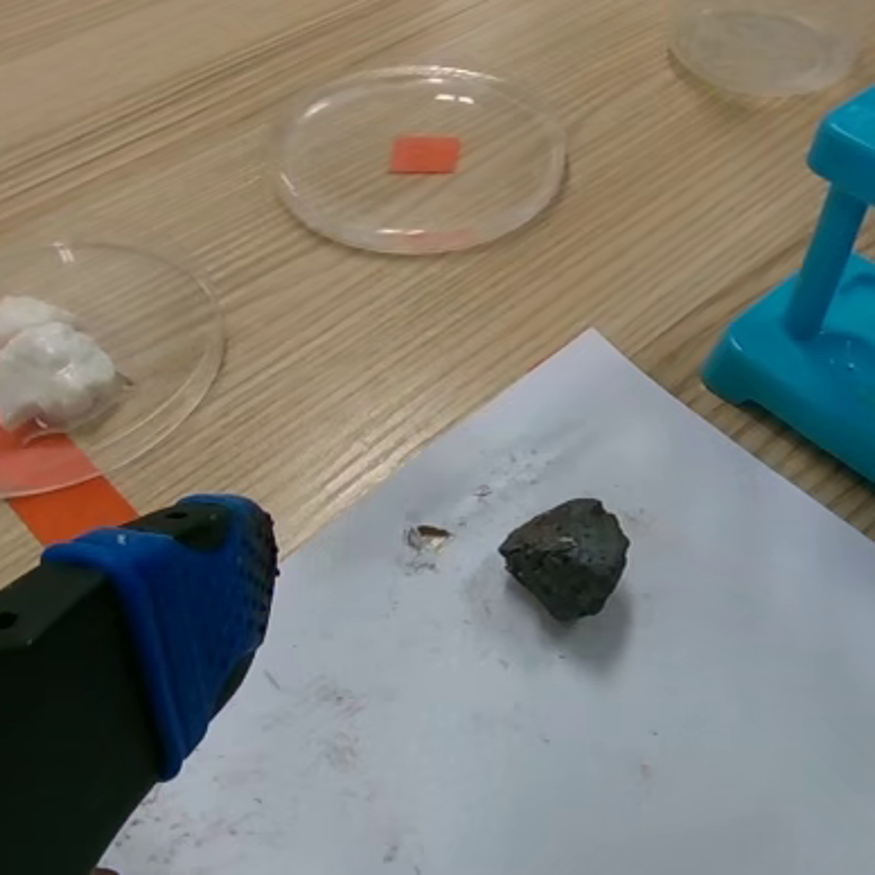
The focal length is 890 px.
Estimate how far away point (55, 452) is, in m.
0.211
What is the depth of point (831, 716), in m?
0.179
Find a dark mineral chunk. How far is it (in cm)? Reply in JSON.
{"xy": [567, 553], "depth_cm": 17.7}
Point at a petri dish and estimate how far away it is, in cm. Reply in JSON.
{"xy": [341, 136], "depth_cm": 28.5}
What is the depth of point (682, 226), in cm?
26.5
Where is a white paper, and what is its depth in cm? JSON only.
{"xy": [702, 824], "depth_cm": 16.6}
